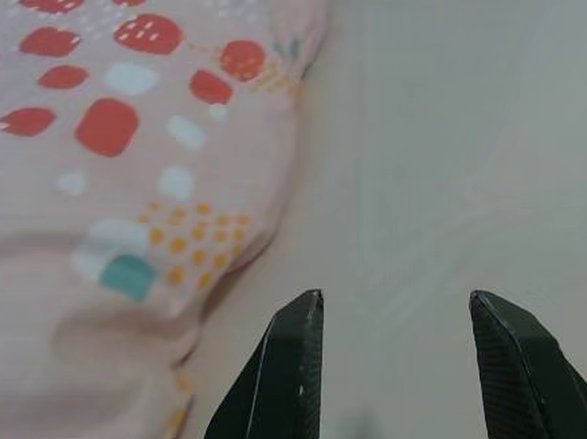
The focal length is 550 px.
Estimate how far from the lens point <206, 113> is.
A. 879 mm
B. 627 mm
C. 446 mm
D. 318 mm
D
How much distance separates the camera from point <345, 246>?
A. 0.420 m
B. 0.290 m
B
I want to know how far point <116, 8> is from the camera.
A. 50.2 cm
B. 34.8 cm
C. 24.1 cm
B
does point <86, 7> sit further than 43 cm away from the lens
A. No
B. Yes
A
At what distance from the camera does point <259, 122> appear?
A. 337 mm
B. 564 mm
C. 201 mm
A
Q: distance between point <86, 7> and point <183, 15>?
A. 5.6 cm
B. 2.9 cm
A
